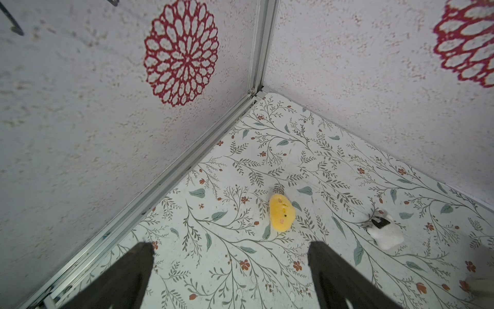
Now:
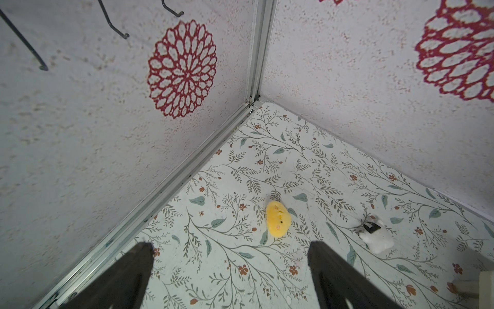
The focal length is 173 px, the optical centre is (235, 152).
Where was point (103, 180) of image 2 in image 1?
[98, 170]
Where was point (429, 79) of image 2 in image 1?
[447, 64]
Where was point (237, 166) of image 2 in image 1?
[239, 158]
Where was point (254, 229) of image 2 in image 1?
[256, 222]
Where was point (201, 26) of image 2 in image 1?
[202, 5]
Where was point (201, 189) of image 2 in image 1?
[202, 181]
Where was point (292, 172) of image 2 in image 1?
[296, 165]
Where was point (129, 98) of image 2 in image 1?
[124, 81]
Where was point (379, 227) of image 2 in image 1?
[388, 222]
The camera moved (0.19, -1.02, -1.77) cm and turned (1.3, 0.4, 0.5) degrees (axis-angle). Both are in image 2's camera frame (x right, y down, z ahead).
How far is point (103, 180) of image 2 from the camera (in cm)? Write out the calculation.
Same point in image 1: (98, 170)
Lens distortion: small
With the camera's turn undone = (98, 170) rotated by (-1.3, -0.4, -0.5) degrees = (96, 175)
Shift in x = 96 − 103 = -7 px, too small to triangulate
Depth by eye ≈ 30.3 cm
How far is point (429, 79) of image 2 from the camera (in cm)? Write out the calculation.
Same point in image 1: (447, 64)
Lens distortion: small, but non-square pixels can throw off triangulation
Depth by eye ≈ 32.3 cm
